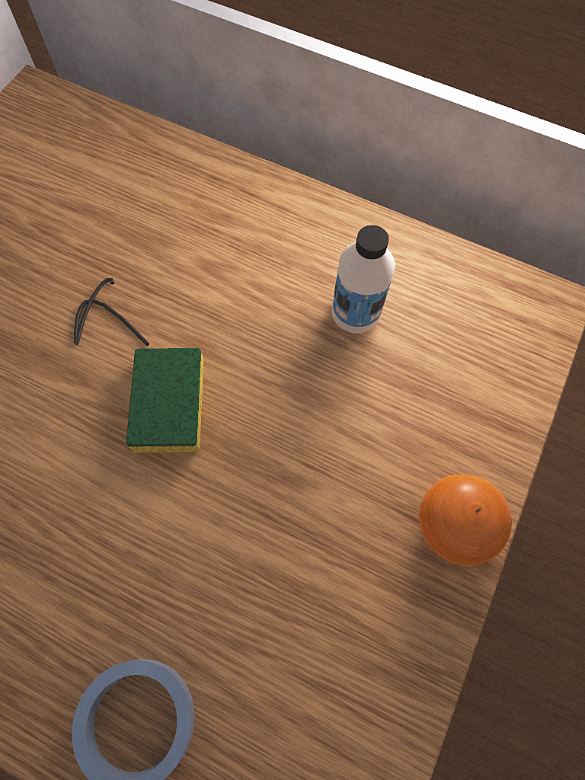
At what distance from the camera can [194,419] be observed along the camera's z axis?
0.59m

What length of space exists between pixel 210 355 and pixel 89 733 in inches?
14.73

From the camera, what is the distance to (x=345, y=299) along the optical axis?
614 millimetres

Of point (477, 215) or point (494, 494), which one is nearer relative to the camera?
point (494, 494)

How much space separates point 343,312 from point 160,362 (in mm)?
203

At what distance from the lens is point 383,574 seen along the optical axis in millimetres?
566

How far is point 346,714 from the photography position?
0.52 meters

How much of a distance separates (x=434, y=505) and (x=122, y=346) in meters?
0.38

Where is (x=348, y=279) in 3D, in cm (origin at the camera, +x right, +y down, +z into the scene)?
(5.6, -11.0, 58.1)

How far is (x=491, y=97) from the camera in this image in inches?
76.93

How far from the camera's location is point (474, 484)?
0.53 metres

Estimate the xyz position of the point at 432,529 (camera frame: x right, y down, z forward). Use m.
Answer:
(0.126, 0.125, 0.527)

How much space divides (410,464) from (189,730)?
318 millimetres

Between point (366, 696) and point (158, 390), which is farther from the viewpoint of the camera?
point (158, 390)

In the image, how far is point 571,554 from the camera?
4.535ft

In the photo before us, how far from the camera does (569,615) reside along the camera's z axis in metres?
1.33

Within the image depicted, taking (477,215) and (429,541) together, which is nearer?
(429,541)
